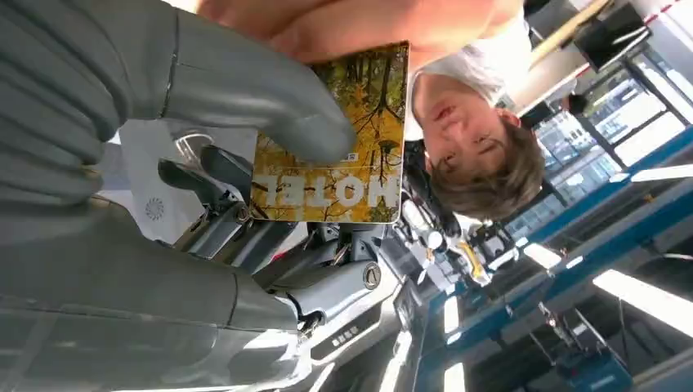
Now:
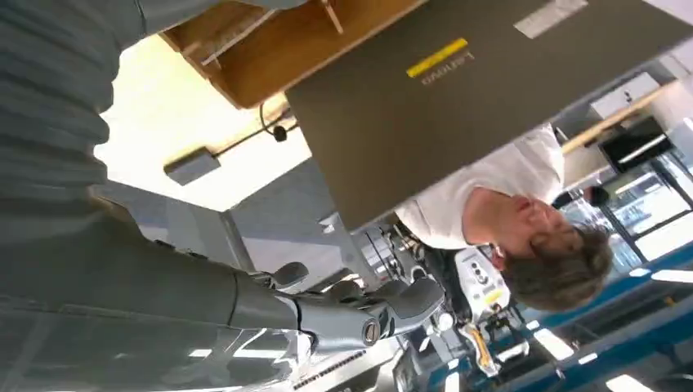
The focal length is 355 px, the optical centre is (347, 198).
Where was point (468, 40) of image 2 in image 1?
out of view
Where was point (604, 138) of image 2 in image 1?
[581, 35]
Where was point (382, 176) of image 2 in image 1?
out of view
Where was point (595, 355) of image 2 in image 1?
[581, 258]
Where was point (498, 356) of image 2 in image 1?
[490, 265]
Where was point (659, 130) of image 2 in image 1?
[636, 18]
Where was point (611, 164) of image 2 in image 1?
[589, 63]
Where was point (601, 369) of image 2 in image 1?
[587, 269]
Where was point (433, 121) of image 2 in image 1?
out of view
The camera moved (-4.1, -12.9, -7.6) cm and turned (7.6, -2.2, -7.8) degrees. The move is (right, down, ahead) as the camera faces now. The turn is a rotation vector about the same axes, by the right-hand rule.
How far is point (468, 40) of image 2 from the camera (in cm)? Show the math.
Same point in image 1: out of view, so can't triangulate
Depth ~ 39.6 cm
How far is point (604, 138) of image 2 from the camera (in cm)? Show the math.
Same point in image 1: (581, 35)
Lens distortion: small
With the camera's turn undone = (581, 35) rotated by (-7.6, 2.2, 7.8) degrees = (607, 118)
Disparity in y = 118 - 138 = -20 px
Pixels from centre = 118 - 198 = -80 px
Depth = (focal length * move down - pixels from centre * move ahead) / disparity = (355 * (-12.9) - (-80) * (-7.6)) / (-20) = (-4579.5 - 608) / (-20) = -5187.5 / (-20) = 259.4 cm
